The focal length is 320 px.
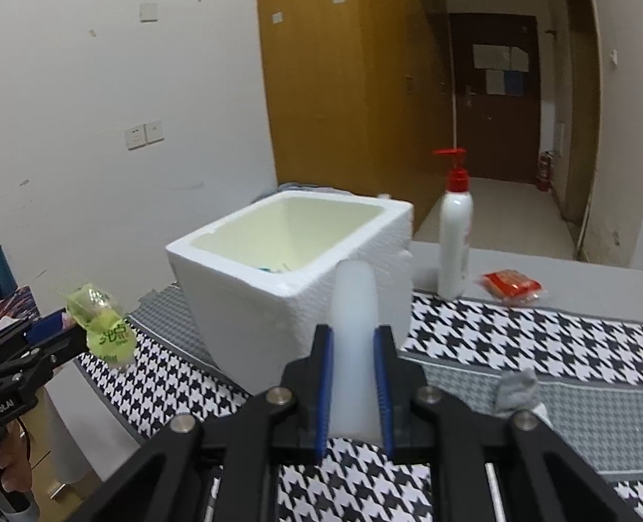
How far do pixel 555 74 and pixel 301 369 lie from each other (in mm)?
3852

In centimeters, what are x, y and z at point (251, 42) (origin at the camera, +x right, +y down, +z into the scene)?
(-39.5, -113.7, 136.3)

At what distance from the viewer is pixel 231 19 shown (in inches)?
47.18

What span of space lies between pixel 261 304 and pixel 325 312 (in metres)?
0.042

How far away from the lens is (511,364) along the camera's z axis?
0.290m

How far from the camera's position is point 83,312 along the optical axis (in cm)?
15.2

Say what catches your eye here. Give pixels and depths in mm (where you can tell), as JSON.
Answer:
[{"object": "open foam box", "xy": [295, 272]}, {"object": "white foam strip", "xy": [355, 315], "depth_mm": 130}]

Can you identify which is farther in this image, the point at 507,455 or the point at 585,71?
the point at 585,71

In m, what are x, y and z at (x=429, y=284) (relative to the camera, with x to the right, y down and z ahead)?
(0.158, 0.035, 0.450)

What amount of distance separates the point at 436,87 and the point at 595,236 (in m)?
1.893

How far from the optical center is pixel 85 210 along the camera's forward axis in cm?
90.2

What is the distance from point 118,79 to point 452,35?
351.6 centimetres

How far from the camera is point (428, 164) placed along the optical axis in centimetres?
242.9

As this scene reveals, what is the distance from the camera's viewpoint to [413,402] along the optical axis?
0.075 meters

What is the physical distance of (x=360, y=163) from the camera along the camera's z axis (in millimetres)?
1491

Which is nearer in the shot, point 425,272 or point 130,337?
point 130,337

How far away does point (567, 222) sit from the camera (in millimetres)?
2166

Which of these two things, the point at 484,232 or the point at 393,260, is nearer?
the point at 393,260
